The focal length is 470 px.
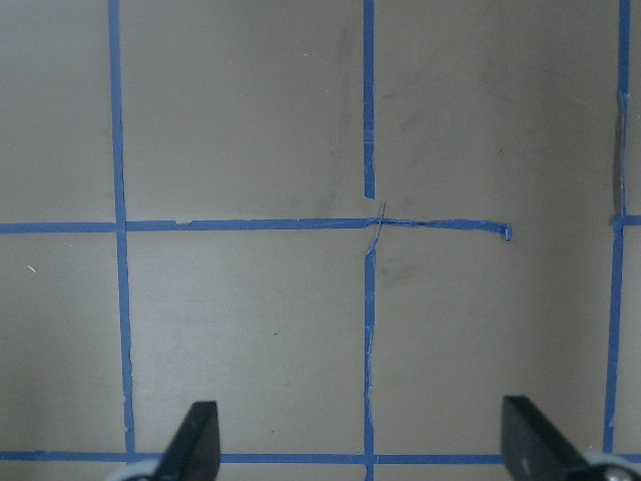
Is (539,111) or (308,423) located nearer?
(539,111)

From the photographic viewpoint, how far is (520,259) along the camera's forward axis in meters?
0.449

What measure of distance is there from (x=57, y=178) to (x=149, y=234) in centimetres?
10.6

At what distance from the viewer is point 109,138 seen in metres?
0.451

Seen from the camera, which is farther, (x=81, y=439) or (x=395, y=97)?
(x=81, y=439)

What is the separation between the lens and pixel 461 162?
44.2 cm

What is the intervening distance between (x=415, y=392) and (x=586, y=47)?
0.365 meters

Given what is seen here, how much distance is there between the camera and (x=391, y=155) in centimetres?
44.4

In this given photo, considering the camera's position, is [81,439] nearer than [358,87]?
No

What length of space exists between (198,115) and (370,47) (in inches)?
6.87

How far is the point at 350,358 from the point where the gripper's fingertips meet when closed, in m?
0.309

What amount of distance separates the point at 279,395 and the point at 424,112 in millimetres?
311

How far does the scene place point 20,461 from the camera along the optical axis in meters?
0.484

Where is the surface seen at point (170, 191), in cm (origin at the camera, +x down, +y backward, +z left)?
(-4.9, -45.4, 14.7)

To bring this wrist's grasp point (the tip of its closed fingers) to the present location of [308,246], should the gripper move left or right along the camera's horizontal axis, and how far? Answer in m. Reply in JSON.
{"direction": "left", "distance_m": 0.025}

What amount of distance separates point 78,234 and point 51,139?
9.6 centimetres

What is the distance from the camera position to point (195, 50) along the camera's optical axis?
1.447 feet

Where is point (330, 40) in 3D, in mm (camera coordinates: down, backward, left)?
(-189, -436, -8)

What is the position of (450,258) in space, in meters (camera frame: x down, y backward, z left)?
(0.015, -0.451, -0.124)

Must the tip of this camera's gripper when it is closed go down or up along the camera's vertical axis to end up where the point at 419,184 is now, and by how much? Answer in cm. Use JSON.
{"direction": "up", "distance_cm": 11.3}

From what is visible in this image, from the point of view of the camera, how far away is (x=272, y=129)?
1.461 feet

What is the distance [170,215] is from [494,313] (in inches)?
13.01

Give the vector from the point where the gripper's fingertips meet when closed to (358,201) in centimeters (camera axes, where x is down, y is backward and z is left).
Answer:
(-9.7, -28.9, -2.3)

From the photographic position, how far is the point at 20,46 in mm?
446

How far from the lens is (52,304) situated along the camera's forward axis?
468 millimetres
